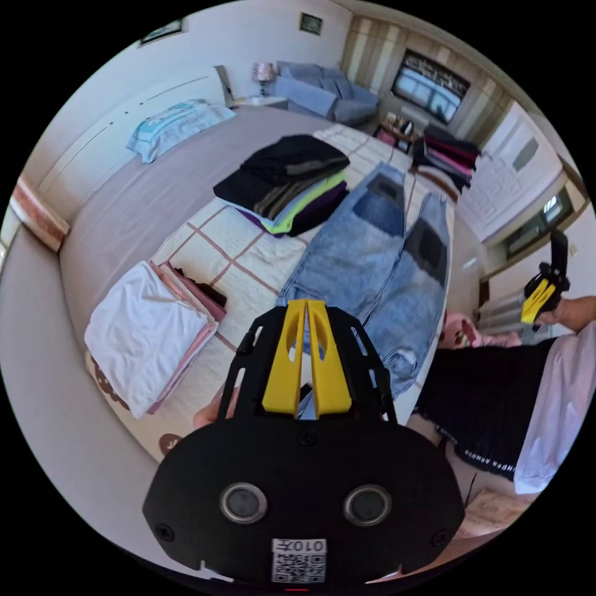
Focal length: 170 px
Q: Compute the depth of the spot at pixel (429,194) in camera coordinates. In mm, please. Roughly is fine. Reply in plain English.
A: About 716 mm from the camera.
Q: Next, the distance between the spot at pixel (436,207) and the spot at pixel (217,292). In mm, please. Roughly is fine. Reply in plain English.
A: Best guess: 1123 mm.
Q: please estimate depth for the spot at pixel (354,153)
In mm, please. Roughly is fine. Reply in plain English.
A: Depth: 755 mm.
Q: Measure the spot at pixel (213,287) to the spot at pixel (354,153), straight line. In mm, please. Roughly is fine. Reply in plain English.
A: Just about 1043 mm.
Q: At what distance from the camera does the spot at pixel (217,292) appear in mm? Roughly is fine. Reply in plain English.
A: It's 462 mm away.
Q: Can you tell me whether the spot at pixel (172,413) or the spot at pixel (436,207) is closer to the camera? Reply in plain English.
A: It looks like the spot at pixel (172,413) is nearer.
Q: Tell me the distance from the camera to the spot at pixel (339,167). In mm, please. Roughly is fine. Reply in plain English.
A: Close to 489 mm.
